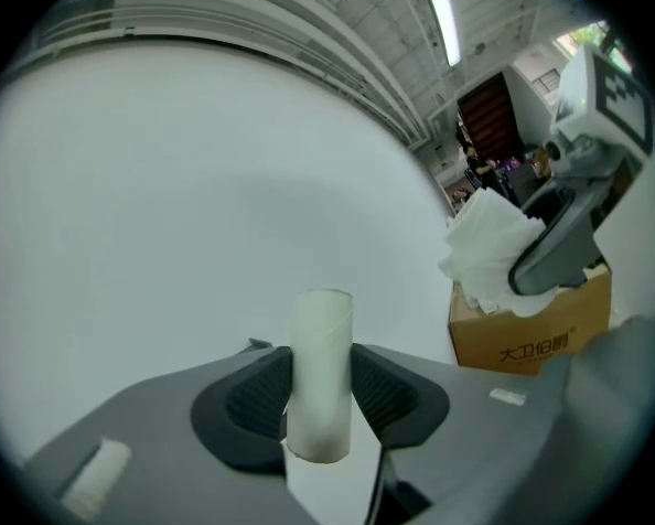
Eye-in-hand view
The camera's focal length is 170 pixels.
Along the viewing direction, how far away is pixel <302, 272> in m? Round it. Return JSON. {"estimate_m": 0.27}
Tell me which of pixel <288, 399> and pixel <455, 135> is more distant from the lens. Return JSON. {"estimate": "pixel <455, 135>"}
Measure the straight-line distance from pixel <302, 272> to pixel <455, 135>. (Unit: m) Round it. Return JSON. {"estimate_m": 5.07}
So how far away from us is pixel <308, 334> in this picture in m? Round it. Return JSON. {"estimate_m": 0.10}
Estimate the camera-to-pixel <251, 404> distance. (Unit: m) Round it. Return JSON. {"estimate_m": 0.06}
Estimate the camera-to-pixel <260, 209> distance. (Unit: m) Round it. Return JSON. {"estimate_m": 0.26}
